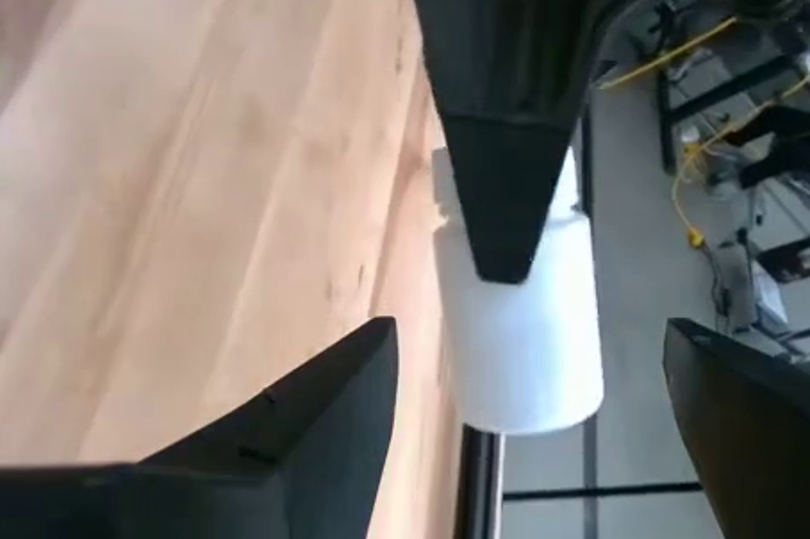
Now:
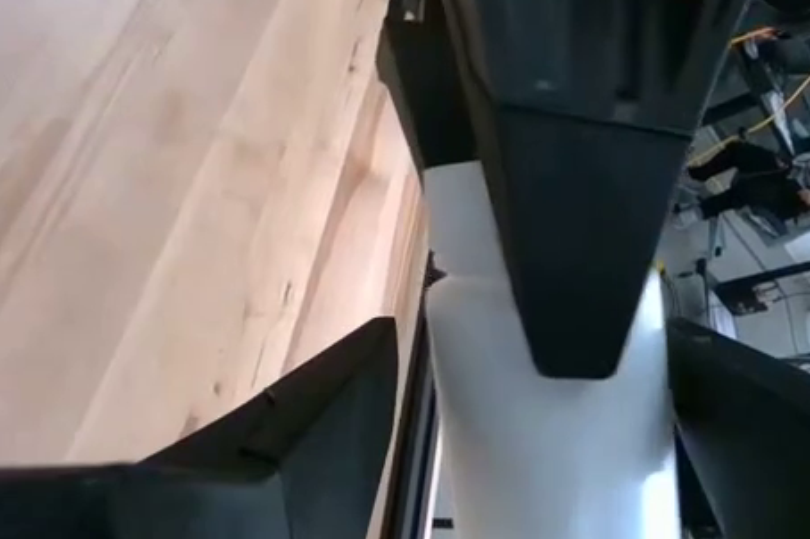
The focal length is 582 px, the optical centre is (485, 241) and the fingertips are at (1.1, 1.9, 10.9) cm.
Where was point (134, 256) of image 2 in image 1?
[234, 245]
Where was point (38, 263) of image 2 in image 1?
[161, 254]
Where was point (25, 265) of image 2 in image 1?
[151, 256]
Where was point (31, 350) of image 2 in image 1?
[164, 329]
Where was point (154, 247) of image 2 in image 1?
[249, 237]
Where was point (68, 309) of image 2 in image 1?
[188, 294]
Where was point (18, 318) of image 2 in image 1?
[151, 302]
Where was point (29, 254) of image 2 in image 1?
[153, 247]
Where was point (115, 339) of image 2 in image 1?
[226, 319]
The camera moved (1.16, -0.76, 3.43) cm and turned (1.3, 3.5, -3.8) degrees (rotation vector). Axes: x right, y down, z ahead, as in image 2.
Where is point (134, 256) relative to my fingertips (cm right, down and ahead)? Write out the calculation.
Match in image 1: (234, 245)
Lens distortion: small
With the camera's turn undone = (234, 245) rotated by (-1.3, -3.5, 3.8) degrees = (190, 240)
Parallax in x = 190 - 134 = 56 px
Pixels from centre = 190 - 485 = -295 px
Depth = (focal length · move right - pixels from centre · move ahead) / parallax = (582 · 1.16 - (-295) · 3.43) / 56 = (675.12 - (-1011.85)) / 56 = 1686.97 / 56 = 30.1 cm
Right of the camera ≈ -18.4 cm
Down from the camera ≈ 0.7 cm
From the fingertips = (right, down, depth) - fingertips = (-18.4, 0.7, 30.1) - (1.1, 1.9, 10.9) = (-19.5, -1.2, 19.2) cm
Between the fingers? no
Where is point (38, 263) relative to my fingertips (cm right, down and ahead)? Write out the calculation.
Match in image 1: (161, 254)
Lens distortion: small
With the camera's turn undone = (161, 254) rotated by (-1.3, -3.5, 3.8) degrees = (112, 244)
Parallax in x = 112 - 38 = 74 px
Pixels from centre = 112 - 485 = -373 px
Depth = (focal length · move right - pixels from centre · move ahead) / parallax = (582 · 1.16 - (-373) · 3.43) / 74 = (675.12 - (-1279.39)) / 74 = 1954.51 / 74 = 26.4 cm
Right of the camera ≈ -20.6 cm
Down from the camera ≈ 1.0 cm
From the fingertips = (right, down, depth) - fingertips = (-20.6, 1.0, 26.4) - (1.1, 1.9, 10.9) = (-21.7, -0.9, 15.5) cm
Between the fingers? no
